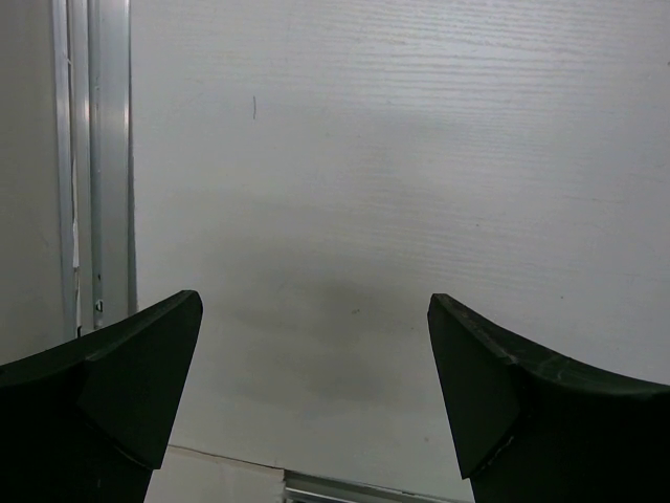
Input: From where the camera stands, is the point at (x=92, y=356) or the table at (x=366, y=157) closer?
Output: Going with the point at (x=92, y=356).
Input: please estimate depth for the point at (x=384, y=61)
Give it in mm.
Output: About 231 millimeters from the camera.
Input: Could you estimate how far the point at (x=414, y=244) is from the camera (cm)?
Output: About 25.3 centimeters.
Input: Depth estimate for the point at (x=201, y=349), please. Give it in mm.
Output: It's 293 millimeters away.
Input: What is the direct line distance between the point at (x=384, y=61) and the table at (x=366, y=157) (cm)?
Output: That's roughly 5.4 centimeters.
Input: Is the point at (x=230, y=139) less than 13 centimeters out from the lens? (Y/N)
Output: N.
